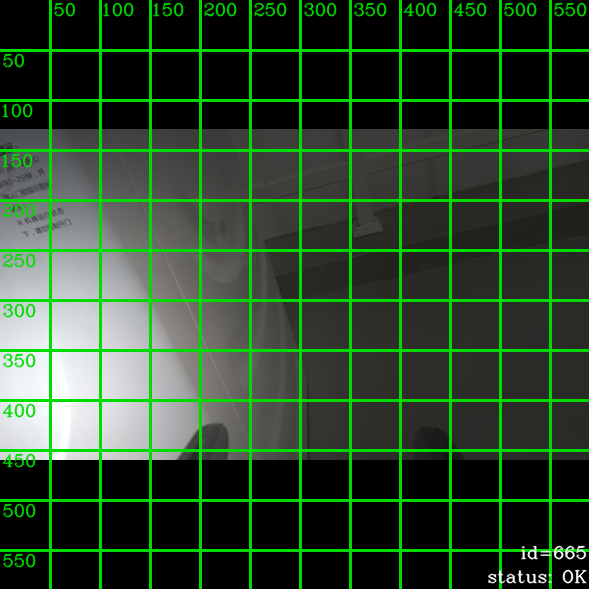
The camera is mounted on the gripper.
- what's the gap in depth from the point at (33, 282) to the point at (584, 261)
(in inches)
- 23 inches
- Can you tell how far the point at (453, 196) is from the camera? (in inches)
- 44 inches
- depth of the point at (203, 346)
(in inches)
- 14 inches
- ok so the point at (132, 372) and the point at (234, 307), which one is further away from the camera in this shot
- The point at (234, 307)
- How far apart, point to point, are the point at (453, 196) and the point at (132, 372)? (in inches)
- 39 inches
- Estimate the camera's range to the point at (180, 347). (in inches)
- 12 inches
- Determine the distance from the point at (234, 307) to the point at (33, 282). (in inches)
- 8 inches
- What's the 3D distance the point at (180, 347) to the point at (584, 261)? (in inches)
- 33 inches
